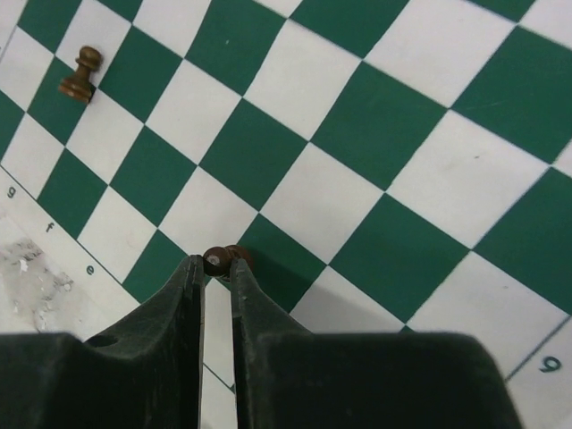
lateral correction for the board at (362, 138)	Right 5.8 cm
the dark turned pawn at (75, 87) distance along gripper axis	9.4 cm
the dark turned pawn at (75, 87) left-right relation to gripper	Left
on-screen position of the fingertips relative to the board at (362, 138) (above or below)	Below
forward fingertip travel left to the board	4.2 cm
